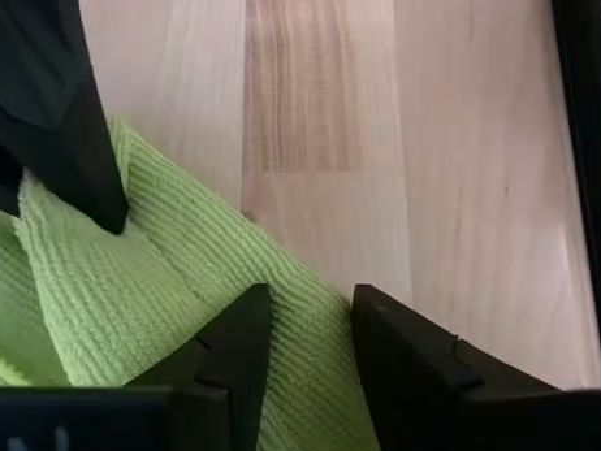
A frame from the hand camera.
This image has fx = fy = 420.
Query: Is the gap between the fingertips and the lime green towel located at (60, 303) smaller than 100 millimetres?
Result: yes
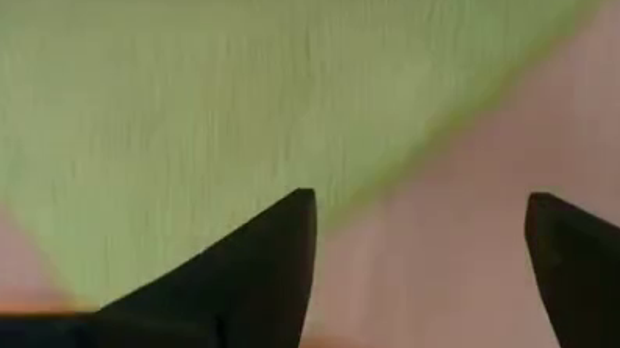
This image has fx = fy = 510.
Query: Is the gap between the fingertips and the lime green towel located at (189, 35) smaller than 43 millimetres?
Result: no
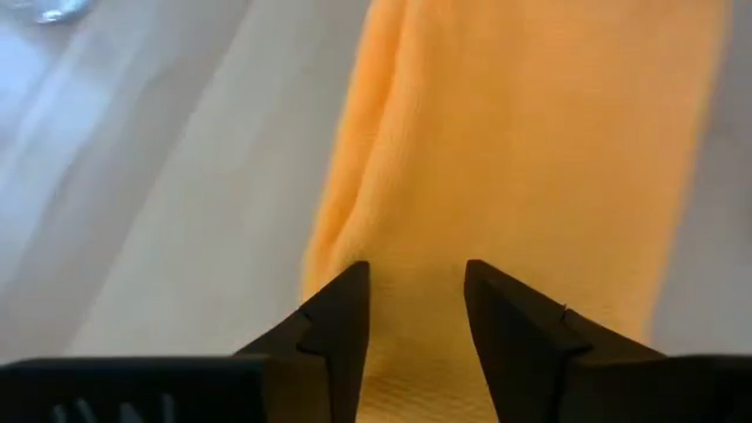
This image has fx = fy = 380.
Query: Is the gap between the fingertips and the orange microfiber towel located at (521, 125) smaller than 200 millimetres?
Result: yes
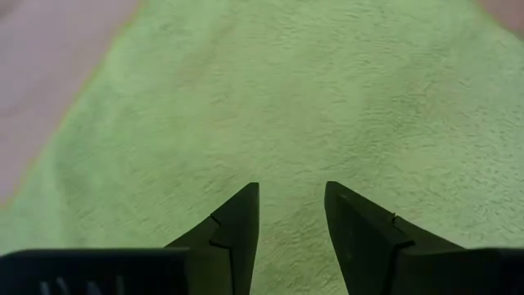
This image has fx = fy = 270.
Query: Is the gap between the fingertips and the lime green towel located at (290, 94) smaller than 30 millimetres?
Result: no
